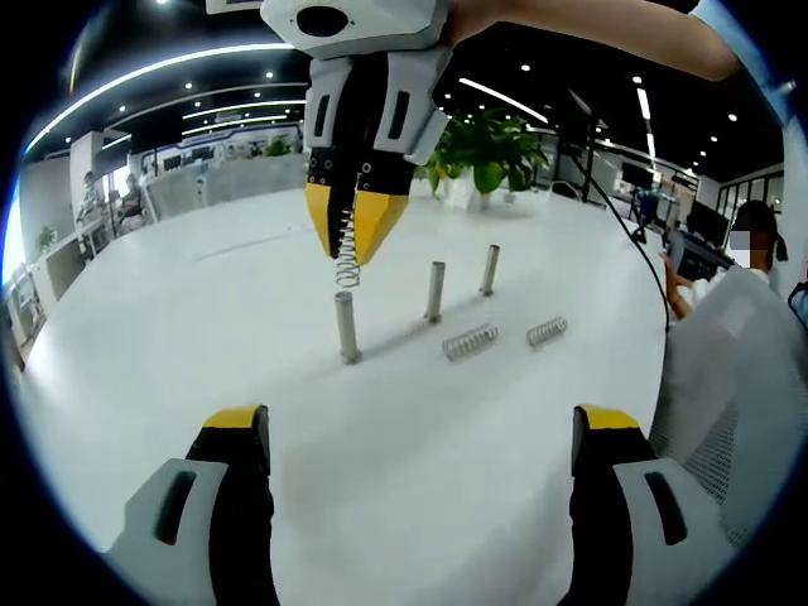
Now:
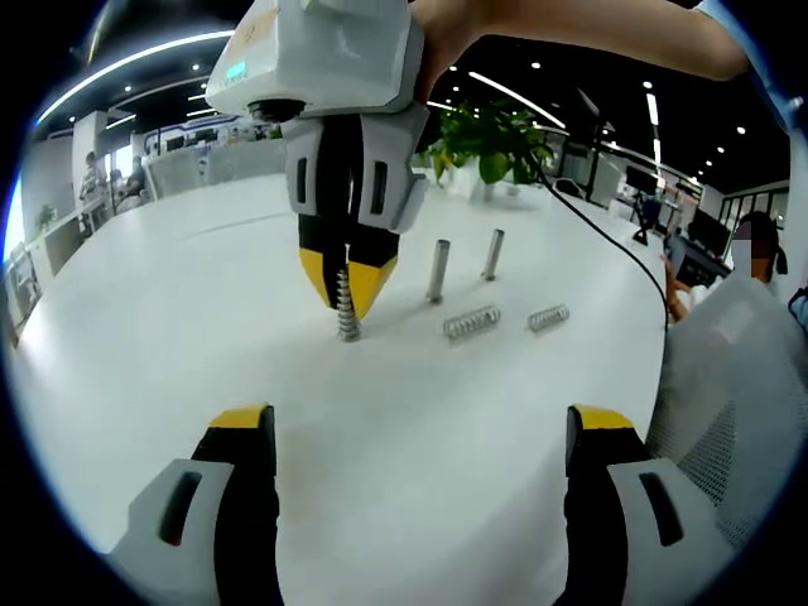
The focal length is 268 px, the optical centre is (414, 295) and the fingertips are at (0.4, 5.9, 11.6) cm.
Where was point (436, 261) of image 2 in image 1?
[432, 282]
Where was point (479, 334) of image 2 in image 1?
[478, 352]
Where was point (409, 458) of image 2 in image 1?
[410, 476]
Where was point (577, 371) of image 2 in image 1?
[577, 382]
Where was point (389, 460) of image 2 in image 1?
[390, 477]
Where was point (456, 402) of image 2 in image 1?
[456, 421]
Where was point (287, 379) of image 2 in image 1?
[287, 398]
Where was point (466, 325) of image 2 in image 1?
[464, 344]
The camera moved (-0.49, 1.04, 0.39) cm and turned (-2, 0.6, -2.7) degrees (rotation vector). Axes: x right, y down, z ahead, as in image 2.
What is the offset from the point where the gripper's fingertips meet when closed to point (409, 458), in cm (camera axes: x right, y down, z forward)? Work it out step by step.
In image 1: (410, 476)
Lens distortion: large, but it has little effect on this depth
Without the rotation = (410, 476) rotated by (2, -0.6, 2.7) degrees = (399, 462)
Shift in x = 399 − 409 = -10 px
Pixels from centre = 399 − 414 = -15 px
Depth = (focal length × move right − pixels from centre × move ahead) / shift = (268 × (-0.49) − (-15) × 0.39) / (-10) = (-131.32 − (-5.85)) / (-10) = -125.47 / (-10) = 12.5 cm
Right of the camera ≈ -0.3 cm
Down from the camera ≈ 8.8 cm
From the fingertips = (right, down, depth) − fingertips = (-0.3, 8.8, 12.5) − (0.4, 5.9, 11.6) = (-0.7, 2.9, 0.9) cm
Between the fingers? no
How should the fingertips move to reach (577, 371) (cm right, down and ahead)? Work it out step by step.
In image 1: (577, 382)
Lens distortion: large, but it has little effect on this depth
Without the rotation = (577, 382) rotated by (2, -0.6, 2.7) degrees = (567, 379)
Shift in x = 567 − 577 = -10 px
Pixels from centre = 567 − 414 = 153 px
Depth = (focal length × move right − pixels from centre × move ahead) / shift = (268 × (-0.49) − 153 × 0.39) / (-10) = (-131.32 − 59.67) / (-10) = -190.99 / (-10) = 19.1 cm
Right of the camera ≈ 13.9 cm
Down from the camera ≈ 6.5 cm
From the fingertips = (right, down, depth) − fingertips = (13.9, 6.5, 19.1) − (0.4, 5.9, 11.6) = (13.5, 0.6, 7.5) cm
Between the fingers? no
